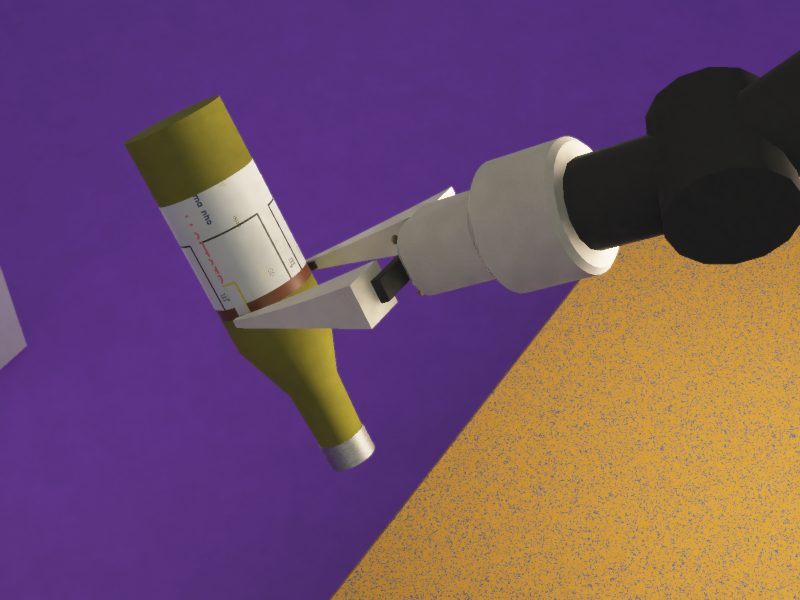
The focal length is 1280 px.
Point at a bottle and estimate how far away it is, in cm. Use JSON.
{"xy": [247, 262], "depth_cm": 71.9}
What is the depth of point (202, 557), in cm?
174.5
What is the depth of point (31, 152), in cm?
227.0
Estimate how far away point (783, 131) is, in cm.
55.5
